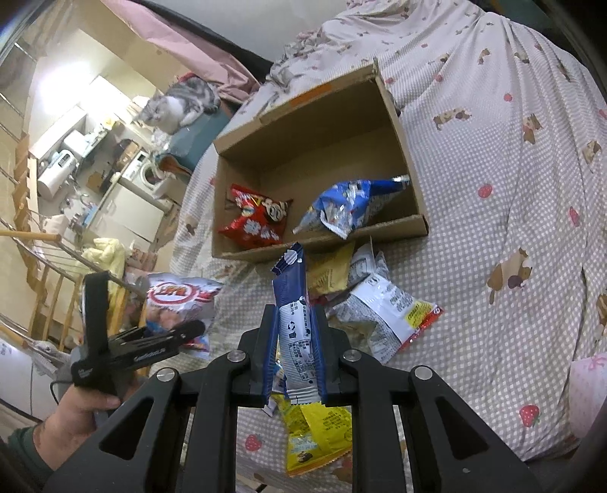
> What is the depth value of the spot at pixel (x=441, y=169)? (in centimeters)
I'd estimate 25.8 centimeters.
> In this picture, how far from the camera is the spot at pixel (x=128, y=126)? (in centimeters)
Roughly 214.0 centimeters.
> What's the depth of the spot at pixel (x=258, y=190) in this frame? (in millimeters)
It's about 428 millimeters away.
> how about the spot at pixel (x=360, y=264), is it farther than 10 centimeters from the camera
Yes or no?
yes
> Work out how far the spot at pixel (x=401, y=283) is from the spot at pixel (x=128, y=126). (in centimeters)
Best guess: 341.1 centimeters.
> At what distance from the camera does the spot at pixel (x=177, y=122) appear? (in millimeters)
Looks like 604 millimeters.
